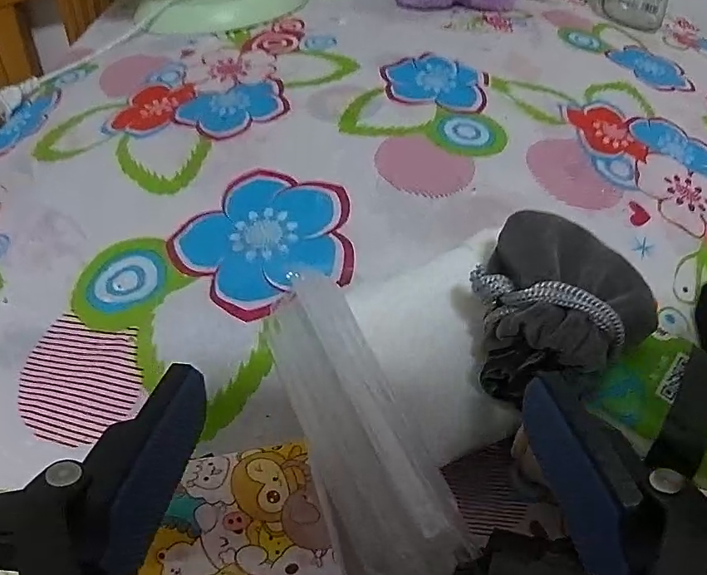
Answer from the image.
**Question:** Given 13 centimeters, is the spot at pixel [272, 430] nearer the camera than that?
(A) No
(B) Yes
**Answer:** (A) No

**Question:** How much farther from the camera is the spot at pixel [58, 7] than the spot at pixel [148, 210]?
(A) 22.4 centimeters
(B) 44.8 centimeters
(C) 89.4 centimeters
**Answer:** (A) 22.4 centimeters

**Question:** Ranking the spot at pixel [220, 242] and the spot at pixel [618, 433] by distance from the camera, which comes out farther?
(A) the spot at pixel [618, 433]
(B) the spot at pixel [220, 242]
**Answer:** (B) the spot at pixel [220, 242]

